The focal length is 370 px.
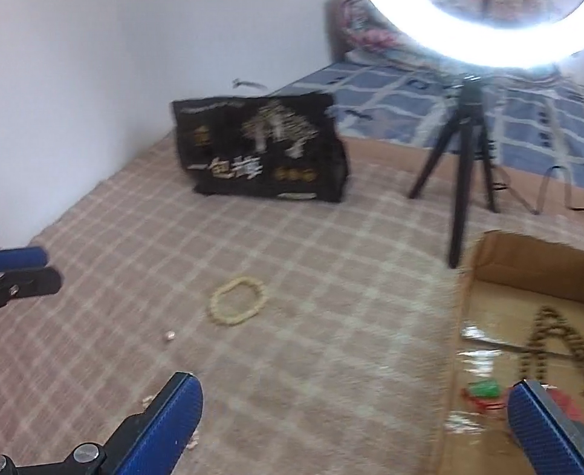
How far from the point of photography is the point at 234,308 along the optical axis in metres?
0.368

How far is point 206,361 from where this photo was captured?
12.67 inches

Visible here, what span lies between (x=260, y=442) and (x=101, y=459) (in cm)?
21.8

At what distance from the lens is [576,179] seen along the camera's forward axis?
0.514 meters

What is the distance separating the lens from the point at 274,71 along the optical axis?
38.58 inches

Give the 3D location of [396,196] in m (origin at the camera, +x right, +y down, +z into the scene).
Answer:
(0.140, -0.057, 0.487)

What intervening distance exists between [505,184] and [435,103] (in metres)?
0.416

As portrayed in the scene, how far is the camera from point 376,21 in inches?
40.30

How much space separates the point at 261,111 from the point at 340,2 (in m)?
0.973

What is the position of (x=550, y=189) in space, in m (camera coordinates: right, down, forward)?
(0.392, -0.084, 0.470)

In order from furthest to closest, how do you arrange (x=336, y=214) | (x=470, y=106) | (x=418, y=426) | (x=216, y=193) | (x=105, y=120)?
(x=105, y=120), (x=216, y=193), (x=336, y=214), (x=470, y=106), (x=418, y=426)

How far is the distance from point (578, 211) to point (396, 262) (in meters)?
0.306

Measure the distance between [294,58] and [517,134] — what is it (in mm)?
673

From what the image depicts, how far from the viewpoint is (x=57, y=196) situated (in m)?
0.564

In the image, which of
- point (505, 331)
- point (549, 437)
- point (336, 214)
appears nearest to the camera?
point (549, 437)

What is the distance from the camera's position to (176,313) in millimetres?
371

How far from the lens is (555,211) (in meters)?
0.427

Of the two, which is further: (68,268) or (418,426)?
(68,268)

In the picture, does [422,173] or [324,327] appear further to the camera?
[422,173]

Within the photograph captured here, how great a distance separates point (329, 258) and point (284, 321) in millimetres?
94

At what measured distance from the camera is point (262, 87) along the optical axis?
96.1 cm

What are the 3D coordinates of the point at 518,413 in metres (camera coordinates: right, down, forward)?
(0.066, 0.052, 0.086)

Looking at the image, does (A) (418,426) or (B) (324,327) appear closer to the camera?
(A) (418,426)
